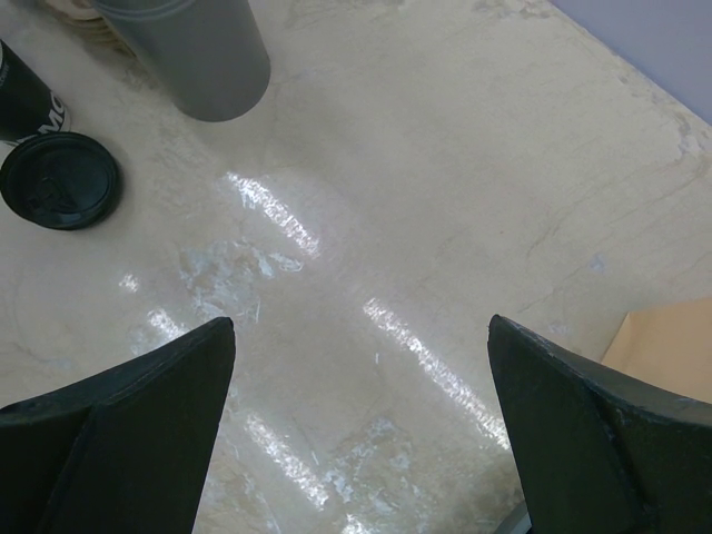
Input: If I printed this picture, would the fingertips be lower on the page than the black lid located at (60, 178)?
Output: Yes.
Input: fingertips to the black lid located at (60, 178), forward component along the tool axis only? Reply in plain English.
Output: Along the gripper's pointing direction, the black lid located at (60, 178) lies ahead of the fingertips by 24.5 centimetres.
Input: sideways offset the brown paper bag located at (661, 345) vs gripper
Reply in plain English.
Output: Centering the tool tip on the brown paper bag located at (661, 345) calls for a sideways translation of 21.2 centimetres to the right.
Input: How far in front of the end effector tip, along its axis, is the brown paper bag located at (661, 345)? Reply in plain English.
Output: Measured along the approach axis, the fingertips are short of the brown paper bag located at (661, 345) by 7.6 centimetres.
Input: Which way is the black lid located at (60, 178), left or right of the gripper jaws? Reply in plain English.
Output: With the gripper as reference, the black lid located at (60, 178) sits to the left.
